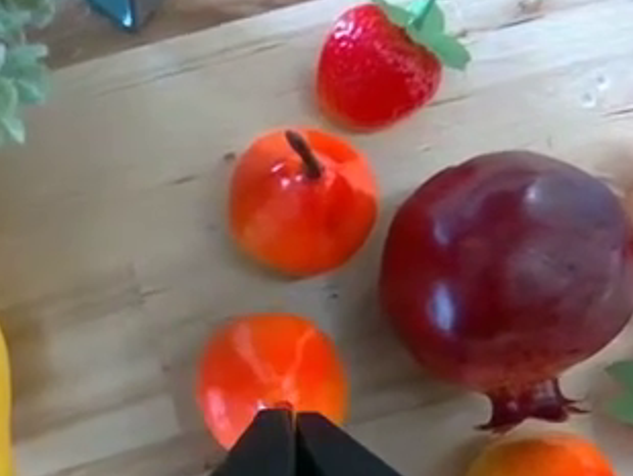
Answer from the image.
- Hey, how wide's the fruit at pixel (509, 272)? Reply in plain English.
- I'd put it at 4.6 cm.
